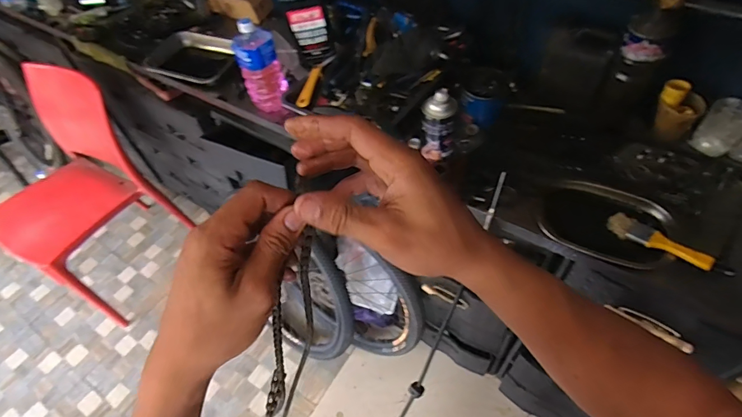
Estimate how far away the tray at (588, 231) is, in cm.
71.0
